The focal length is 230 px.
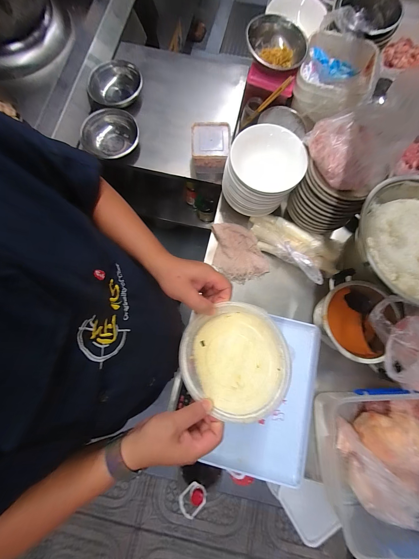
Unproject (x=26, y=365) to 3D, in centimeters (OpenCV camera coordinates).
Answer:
(-14.6, 6.8, 19.2)

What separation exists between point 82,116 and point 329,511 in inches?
59.16

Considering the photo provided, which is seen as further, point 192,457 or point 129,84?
point 129,84

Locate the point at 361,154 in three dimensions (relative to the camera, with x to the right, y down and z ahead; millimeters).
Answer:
(344, -281, 499)

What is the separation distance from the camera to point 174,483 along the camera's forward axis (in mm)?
1312

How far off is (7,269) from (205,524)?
1699mm

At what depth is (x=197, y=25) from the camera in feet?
5.330

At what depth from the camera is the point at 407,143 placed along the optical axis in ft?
1.540

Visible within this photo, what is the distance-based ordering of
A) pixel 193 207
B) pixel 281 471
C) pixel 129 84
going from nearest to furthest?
1. pixel 281 471
2. pixel 129 84
3. pixel 193 207

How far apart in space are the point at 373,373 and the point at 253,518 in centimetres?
113.8

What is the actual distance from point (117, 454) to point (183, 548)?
4.938 feet

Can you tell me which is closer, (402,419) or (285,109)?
(402,419)

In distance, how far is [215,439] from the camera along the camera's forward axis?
0.329 meters

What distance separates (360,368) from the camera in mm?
739

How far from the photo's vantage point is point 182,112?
0.801 meters

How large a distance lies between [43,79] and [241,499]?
2062 millimetres

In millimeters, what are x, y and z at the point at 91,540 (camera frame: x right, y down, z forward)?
(-602, 1334, 1247)

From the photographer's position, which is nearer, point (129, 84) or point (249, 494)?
point (129, 84)

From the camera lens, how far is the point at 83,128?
709mm

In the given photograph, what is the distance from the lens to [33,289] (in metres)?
0.192

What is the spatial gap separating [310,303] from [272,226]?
0.267m

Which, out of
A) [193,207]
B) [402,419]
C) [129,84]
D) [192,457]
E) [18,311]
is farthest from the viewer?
[193,207]

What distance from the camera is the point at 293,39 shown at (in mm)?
642
